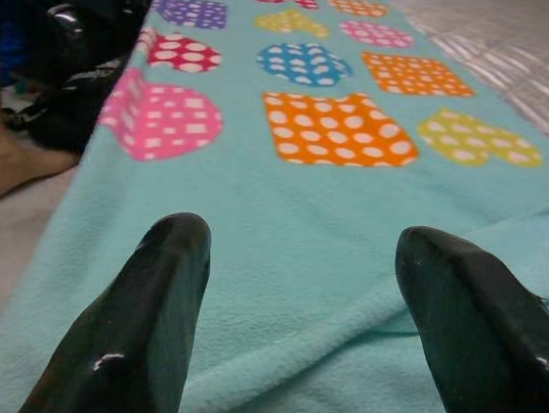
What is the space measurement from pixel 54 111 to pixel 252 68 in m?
0.65

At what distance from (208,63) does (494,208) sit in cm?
35.8

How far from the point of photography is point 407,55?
24.54 inches

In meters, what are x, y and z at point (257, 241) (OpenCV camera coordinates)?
(-0.011, 0.023, 0.267)

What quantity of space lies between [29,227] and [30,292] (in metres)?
0.73

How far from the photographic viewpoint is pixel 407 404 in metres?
0.20

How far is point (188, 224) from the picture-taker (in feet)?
0.31

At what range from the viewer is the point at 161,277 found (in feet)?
0.23

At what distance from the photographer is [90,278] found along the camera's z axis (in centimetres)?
22.3

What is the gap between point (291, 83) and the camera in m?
0.48

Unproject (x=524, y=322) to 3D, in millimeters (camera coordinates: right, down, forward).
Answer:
(39, 18, 60)

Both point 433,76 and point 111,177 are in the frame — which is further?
point 433,76

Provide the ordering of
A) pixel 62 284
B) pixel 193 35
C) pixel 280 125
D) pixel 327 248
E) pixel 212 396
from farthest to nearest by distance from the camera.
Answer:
pixel 193 35, pixel 280 125, pixel 327 248, pixel 62 284, pixel 212 396

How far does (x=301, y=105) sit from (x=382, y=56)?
24.4 centimetres

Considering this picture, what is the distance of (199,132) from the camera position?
0.37 metres

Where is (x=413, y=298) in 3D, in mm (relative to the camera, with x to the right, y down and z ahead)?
(34, 23, 96)

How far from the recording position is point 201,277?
98 mm

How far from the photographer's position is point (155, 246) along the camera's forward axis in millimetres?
80

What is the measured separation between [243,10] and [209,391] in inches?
25.80

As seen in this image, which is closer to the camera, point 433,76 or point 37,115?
point 433,76

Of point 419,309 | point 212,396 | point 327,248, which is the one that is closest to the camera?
point 419,309

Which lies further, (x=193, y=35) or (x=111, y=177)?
(x=193, y=35)

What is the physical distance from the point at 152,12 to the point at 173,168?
370mm
